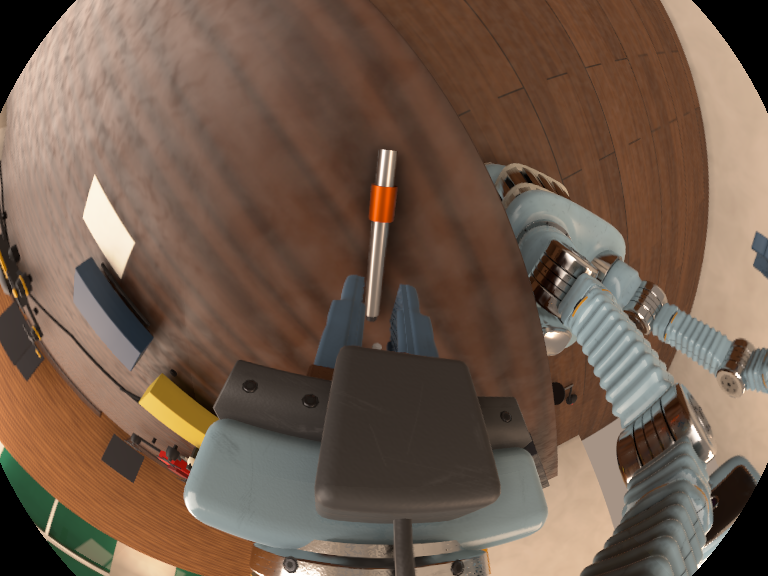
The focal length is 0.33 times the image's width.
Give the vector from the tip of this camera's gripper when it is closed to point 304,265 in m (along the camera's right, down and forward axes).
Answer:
(-0.076, -0.029, 0.088)

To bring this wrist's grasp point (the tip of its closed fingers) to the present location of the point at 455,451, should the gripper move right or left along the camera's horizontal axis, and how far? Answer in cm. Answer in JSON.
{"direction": "right", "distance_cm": 1.6}

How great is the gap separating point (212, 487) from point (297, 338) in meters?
0.273

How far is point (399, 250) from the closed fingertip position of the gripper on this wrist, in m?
0.093

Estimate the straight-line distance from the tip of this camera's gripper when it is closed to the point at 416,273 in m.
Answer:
0.102

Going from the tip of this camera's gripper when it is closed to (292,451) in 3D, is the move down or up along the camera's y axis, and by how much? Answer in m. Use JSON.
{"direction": "down", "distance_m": 0.031}

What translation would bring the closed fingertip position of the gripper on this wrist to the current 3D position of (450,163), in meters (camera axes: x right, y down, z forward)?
(0.061, -0.114, 0.038)

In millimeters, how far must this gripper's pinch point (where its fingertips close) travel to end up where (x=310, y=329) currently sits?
161

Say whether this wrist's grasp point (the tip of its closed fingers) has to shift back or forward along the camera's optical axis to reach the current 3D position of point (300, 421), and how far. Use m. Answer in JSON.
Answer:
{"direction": "back", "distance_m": 0.102}

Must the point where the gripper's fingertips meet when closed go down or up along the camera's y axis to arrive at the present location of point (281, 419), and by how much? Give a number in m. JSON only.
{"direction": "down", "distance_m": 0.027}

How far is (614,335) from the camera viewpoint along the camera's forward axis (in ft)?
0.704

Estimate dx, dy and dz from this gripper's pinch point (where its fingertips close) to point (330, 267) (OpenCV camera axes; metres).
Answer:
(-0.049, -0.027, 0.090)

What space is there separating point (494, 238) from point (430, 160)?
0.322 feet

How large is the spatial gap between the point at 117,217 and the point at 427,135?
400mm

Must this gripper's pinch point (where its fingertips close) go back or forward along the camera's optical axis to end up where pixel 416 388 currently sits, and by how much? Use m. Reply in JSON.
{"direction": "back", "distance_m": 0.110}

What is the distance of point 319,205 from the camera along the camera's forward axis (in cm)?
21.5

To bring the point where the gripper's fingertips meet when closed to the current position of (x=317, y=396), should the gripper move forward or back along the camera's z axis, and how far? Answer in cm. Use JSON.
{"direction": "back", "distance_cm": 9.4}

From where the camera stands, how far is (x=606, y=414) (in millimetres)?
2204

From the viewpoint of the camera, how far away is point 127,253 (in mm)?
226

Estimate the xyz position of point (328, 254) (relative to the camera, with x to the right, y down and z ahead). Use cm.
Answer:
(-5.4, -3.2, 24.0)
